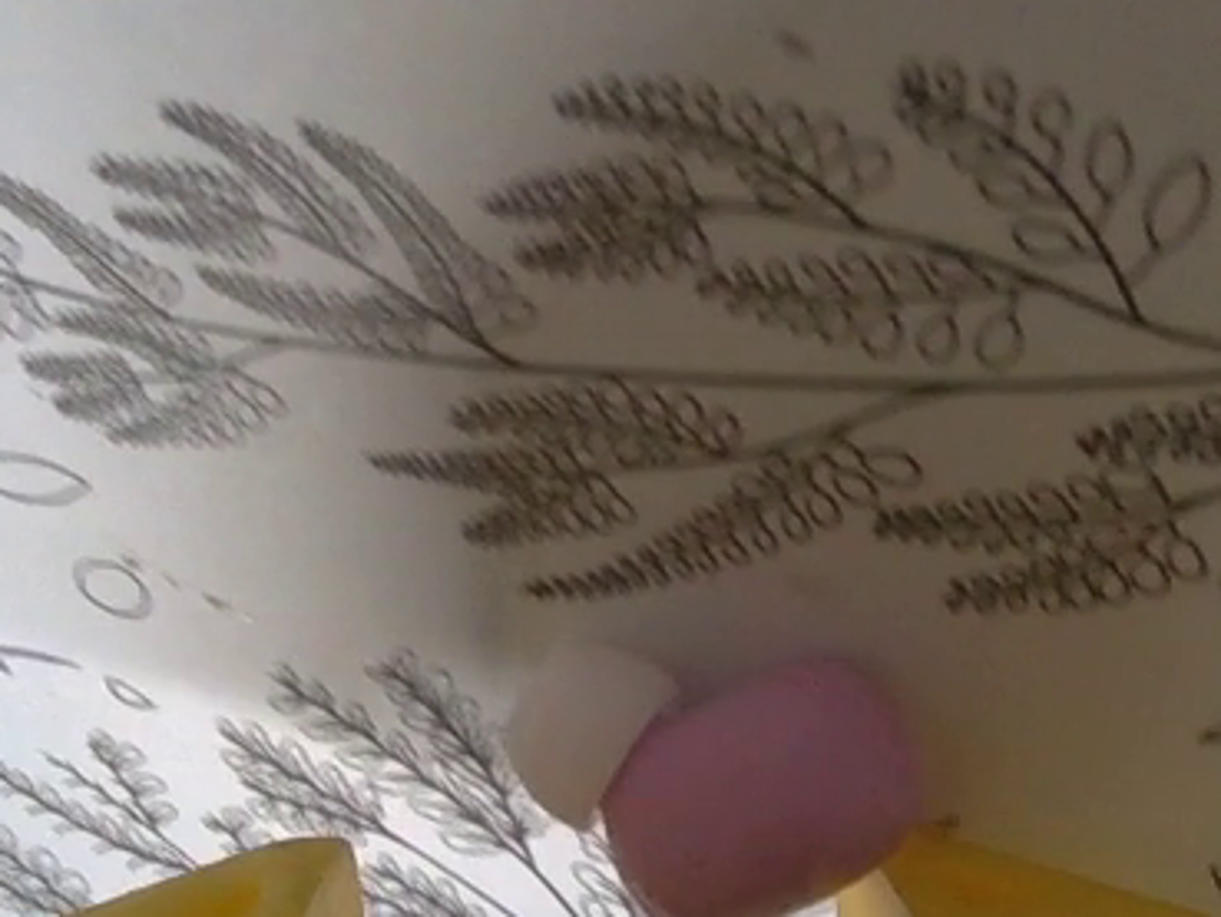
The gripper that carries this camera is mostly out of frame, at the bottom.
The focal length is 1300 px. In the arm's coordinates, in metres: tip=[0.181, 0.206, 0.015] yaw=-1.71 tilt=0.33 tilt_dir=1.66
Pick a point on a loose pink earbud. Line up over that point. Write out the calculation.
Loose pink earbud: at (759, 799)
Spot straight below the gripper: (629, 819)
Error right in the picture ~ 0.011 m
Error up in the picture ~ 0.015 m
Picture right, in the arm's axes = (cos(yaw), sin(yaw)) = (cos(-1.71), sin(-1.71)) = (-0.139, -0.990)
Picture up, in the arm's axes = (-sin(yaw), cos(yaw)) = (0.990, -0.139)
Move = error right * picture right + error up * picture up = 0.011 * (-0.139, -0.990) + 0.015 * (0.990, -0.139) = (0.013, -0.013) m
New position = tip + move = (0.181, 0.206) + (0.013, -0.013) = (0.194, 0.193) m
Length of the move = sqrt(0.013**2 + (-0.013)**2) = 0.018 m
Already lined up (within 0.02 m)? 0.018 < 0.02, so yes
